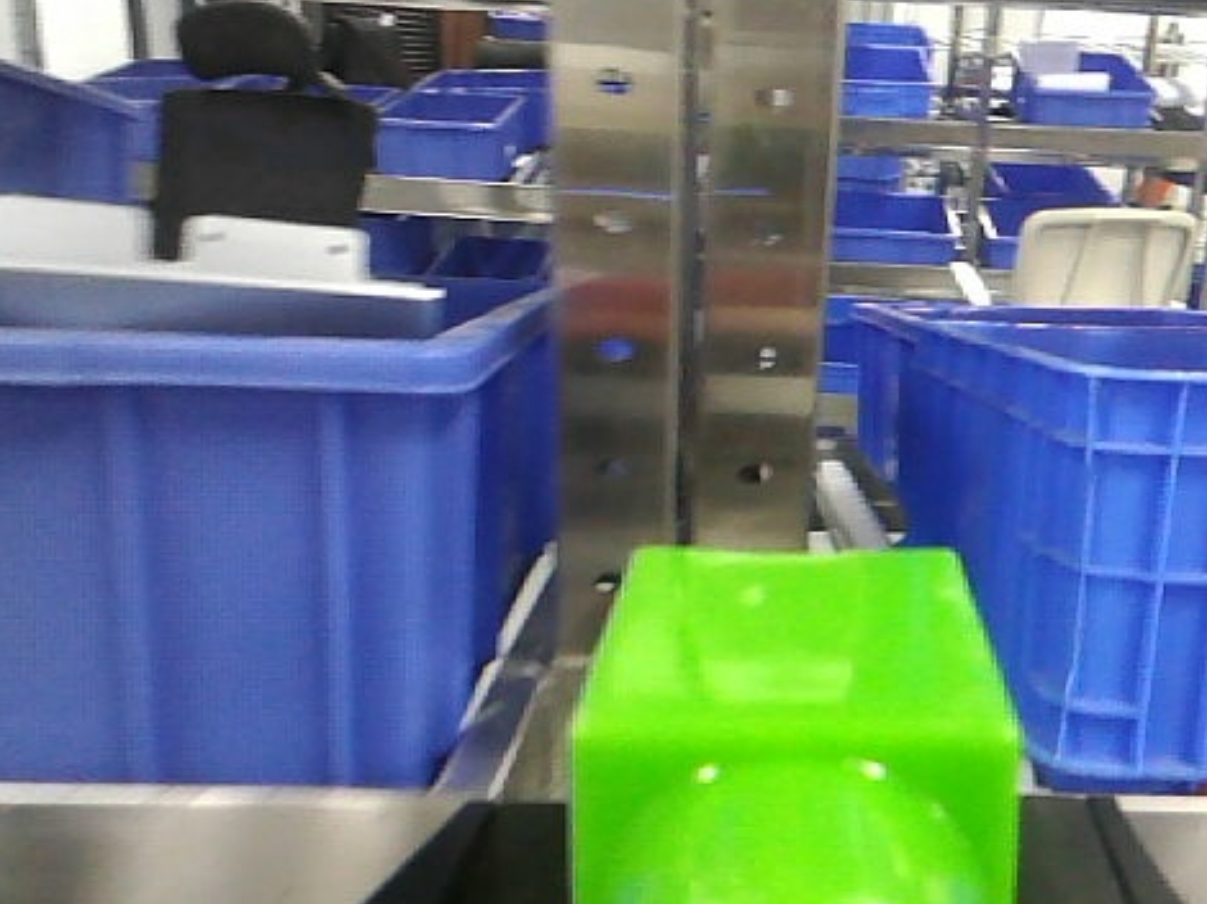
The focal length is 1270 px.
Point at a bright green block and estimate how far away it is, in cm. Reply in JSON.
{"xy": [794, 730], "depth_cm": 8.5}
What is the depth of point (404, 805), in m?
0.40
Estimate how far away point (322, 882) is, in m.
0.40
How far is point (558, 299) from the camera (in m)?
0.47
